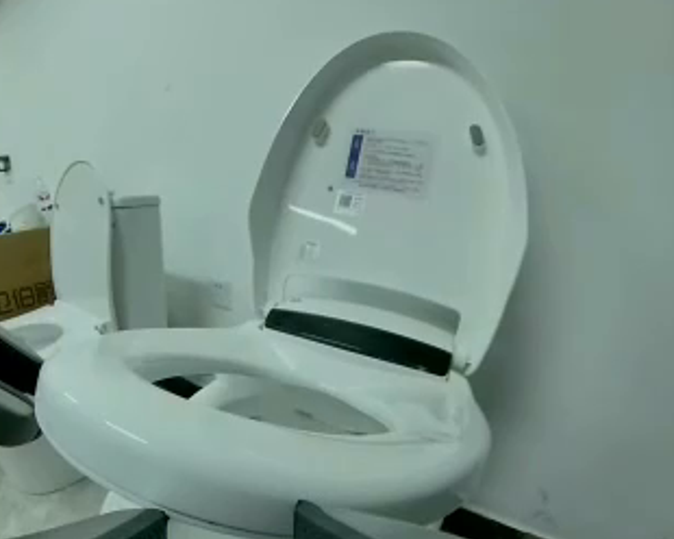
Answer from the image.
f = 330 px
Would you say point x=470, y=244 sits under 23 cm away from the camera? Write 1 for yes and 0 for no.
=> 0
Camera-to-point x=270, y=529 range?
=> roughly 8.9 cm
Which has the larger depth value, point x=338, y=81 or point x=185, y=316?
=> point x=185, y=316
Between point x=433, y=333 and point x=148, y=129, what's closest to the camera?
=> point x=433, y=333
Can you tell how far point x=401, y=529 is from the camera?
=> roughly 7.7 cm
